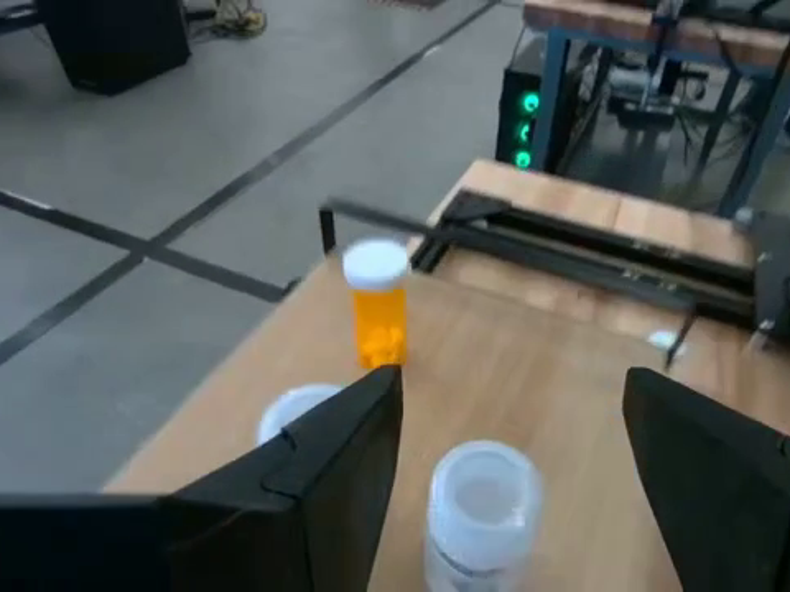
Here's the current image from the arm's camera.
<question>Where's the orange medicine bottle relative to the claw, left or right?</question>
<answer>left</answer>
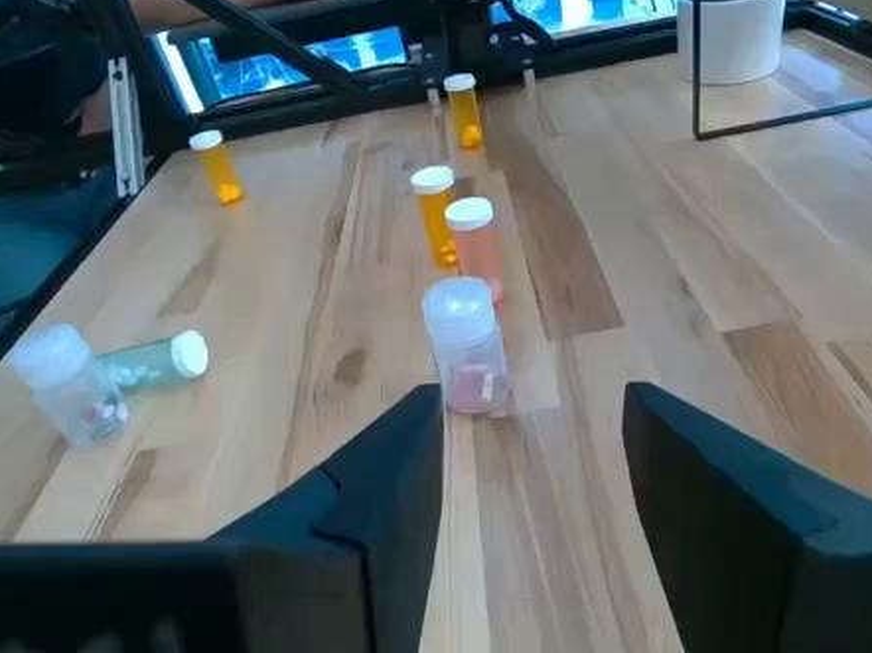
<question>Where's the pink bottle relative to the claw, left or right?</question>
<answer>left</answer>
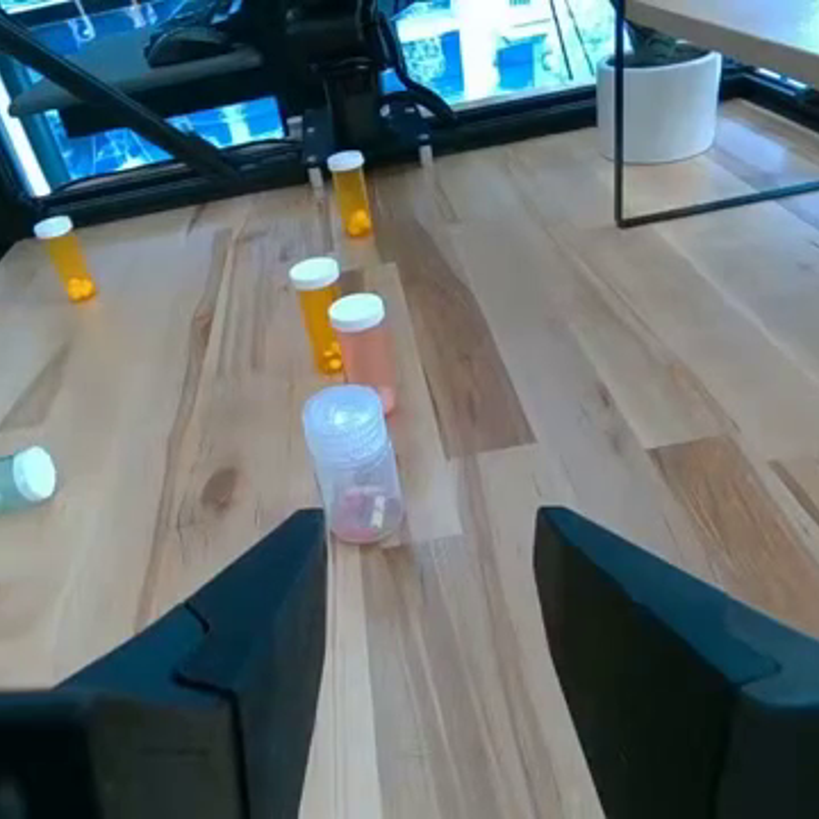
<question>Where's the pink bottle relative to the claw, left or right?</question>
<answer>left</answer>
